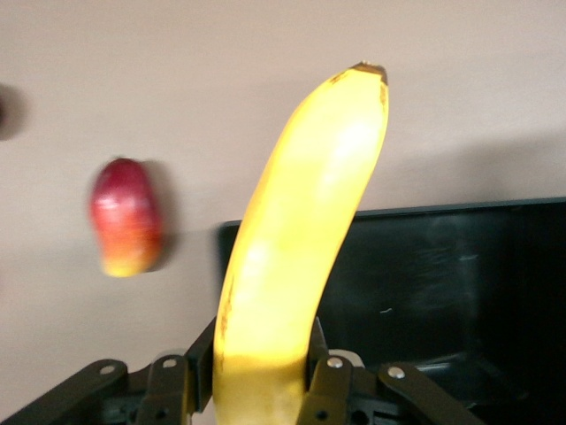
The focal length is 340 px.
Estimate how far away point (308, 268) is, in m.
0.115
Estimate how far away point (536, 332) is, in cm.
36.2
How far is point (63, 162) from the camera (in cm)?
38.1
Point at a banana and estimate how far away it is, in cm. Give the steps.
Location: (319, 168)
Endpoints: (240, 227), (335, 256)
Apparent span = √((335 - 240)² + (256 - 227)²) = 99 px
Physical span ≈ 3.4 cm
Distance = focal length · physical span / apparent span = 340 · 3.4 / 99 = 11.7 cm
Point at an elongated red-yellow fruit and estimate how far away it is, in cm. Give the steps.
Location: (125, 210)
Endpoints: (113, 161), (139, 272)
Apparent span = √((139 - 113)² + (272 - 161)²) = 114 px
Physical span ≈ 11.3 cm
Distance = focal length · physical span / apparent span = 340 · 11.3 / 114 = 33.7 cm
